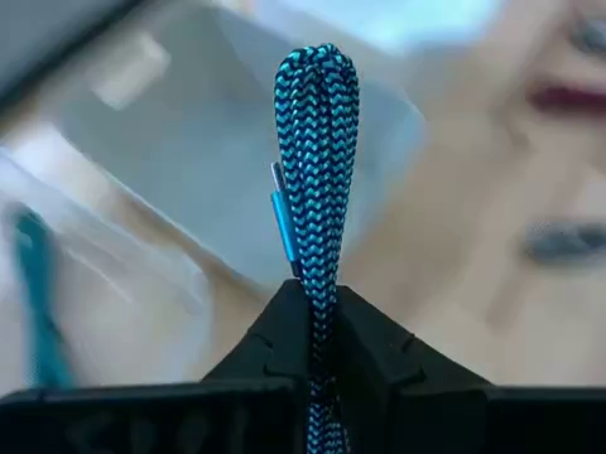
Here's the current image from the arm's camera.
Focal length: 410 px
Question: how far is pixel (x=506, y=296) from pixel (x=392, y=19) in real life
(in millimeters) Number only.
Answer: 292

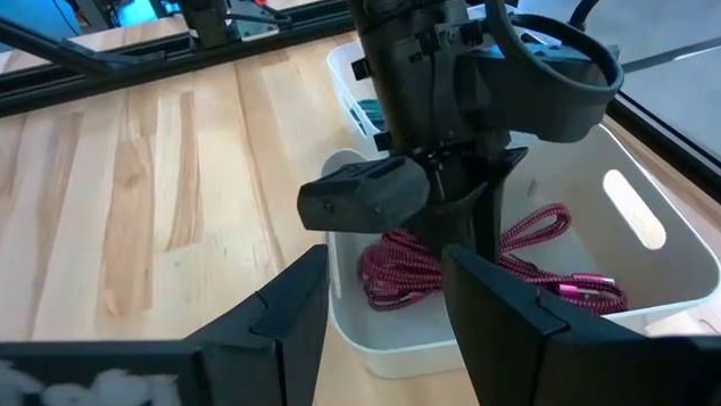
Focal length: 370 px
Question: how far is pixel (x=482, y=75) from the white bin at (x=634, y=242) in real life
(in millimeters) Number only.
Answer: 166

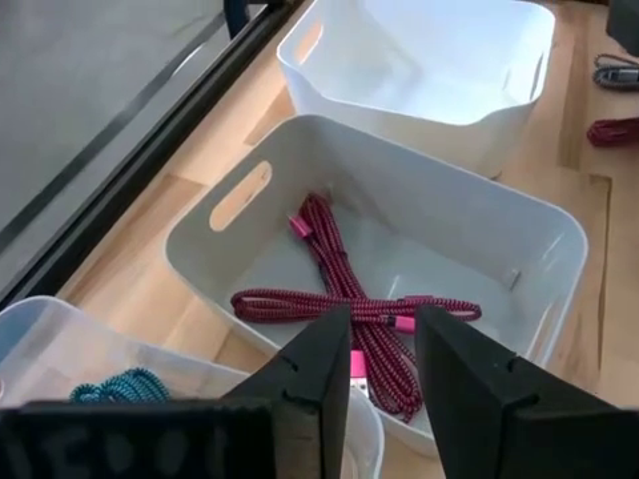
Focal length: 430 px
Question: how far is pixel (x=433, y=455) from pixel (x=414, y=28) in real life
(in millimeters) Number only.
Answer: 364

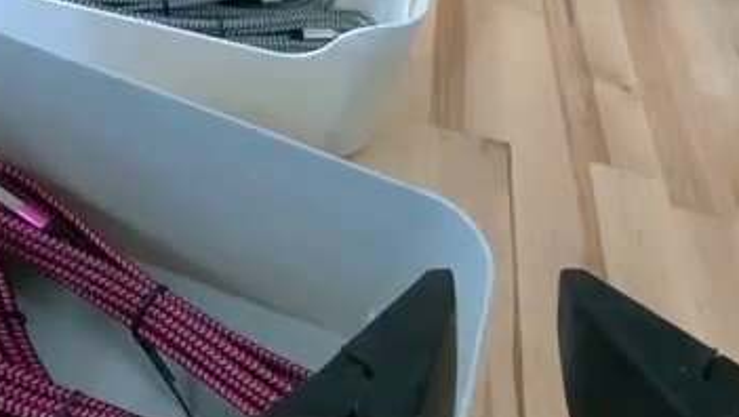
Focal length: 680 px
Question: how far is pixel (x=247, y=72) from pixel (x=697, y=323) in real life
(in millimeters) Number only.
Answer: 229

